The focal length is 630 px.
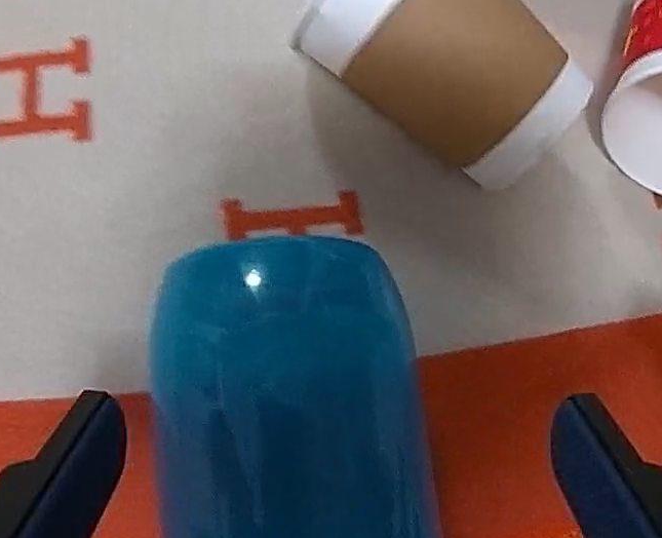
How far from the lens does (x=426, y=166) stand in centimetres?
22.1

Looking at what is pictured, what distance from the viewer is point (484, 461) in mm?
197

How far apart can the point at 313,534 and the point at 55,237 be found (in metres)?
0.126

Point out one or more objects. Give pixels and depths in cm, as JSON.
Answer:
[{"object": "brown-sleeved cup", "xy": [446, 44], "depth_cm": 17.2}, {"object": "blue cup", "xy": [290, 462], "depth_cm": 13.1}]

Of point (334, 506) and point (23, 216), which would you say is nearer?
point (334, 506)

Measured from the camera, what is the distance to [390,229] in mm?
213

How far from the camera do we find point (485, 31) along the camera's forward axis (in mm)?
172

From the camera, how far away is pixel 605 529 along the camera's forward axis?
0.289ft

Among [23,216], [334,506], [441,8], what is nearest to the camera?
[334,506]

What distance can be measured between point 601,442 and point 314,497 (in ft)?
0.204

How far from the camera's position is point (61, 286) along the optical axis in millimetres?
188

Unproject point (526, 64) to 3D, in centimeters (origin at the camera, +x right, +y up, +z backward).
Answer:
(5.8, 6.0, -17.5)

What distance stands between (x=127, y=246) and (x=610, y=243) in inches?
6.91

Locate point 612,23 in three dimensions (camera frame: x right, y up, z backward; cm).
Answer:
(13.3, 11.5, -26.1)

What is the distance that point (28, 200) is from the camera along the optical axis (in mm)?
192

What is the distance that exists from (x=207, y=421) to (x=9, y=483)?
0.057m

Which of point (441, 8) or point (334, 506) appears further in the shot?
point (441, 8)

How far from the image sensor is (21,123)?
0.198 m
